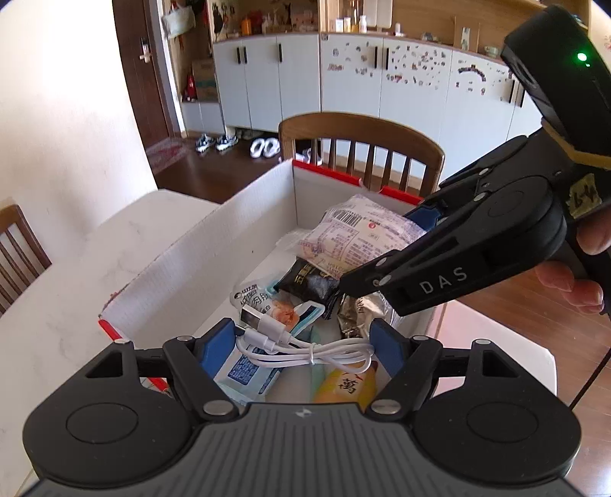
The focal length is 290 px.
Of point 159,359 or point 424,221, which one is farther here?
point 424,221

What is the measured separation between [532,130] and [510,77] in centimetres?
32.6

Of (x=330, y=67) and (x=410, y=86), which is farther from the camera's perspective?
(x=330, y=67)

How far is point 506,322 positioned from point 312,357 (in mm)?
1348

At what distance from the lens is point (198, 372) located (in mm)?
74

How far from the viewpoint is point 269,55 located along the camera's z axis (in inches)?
66.34

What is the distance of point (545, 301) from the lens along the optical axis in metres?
1.107

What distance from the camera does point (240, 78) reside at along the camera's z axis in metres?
1.930

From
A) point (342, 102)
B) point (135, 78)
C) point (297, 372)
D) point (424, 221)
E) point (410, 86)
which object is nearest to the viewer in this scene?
point (424, 221)

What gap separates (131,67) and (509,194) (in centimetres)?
309.7

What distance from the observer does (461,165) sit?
1539 millimetres

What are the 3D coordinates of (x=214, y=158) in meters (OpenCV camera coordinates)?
(-0.759, -0.827, 2.293)

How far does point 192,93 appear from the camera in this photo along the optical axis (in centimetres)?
227.1

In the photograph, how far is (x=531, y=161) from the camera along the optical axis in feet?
0.322

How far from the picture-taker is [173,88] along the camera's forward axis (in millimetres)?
2303

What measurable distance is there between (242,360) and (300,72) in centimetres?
195.8

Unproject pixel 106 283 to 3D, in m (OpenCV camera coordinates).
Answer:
(-0.291, 0.041, 0.351)

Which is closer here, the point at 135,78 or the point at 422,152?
the point at 422,152

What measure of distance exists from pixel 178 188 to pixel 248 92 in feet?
3.079

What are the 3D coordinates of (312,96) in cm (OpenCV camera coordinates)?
(6.9, -109.0, 176.8)

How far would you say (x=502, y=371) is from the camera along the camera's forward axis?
0.070 metres

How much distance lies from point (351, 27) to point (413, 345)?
2.072 meters

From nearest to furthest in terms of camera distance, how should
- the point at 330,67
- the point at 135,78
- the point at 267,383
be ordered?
the point at 267,383 < the point at 330,67 < the point at 135,78
